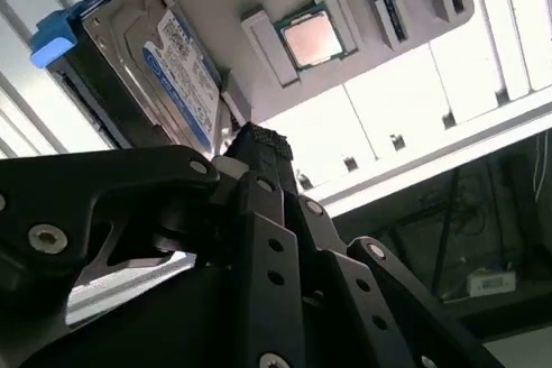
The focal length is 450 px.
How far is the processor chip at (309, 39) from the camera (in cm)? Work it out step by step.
Real span: about 3.2 cm
Opposite edges: (288, 49), (335, 29)
Span in the image = sqrt((335 - 288)^2 + (49 - 29)^2) = 51 px
Depth = focal length * real span / span in the image = 450 * 3.2 / 51 = 28.2 cm
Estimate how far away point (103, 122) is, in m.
0.176
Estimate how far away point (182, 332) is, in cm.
7.3
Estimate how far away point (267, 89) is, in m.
0.319
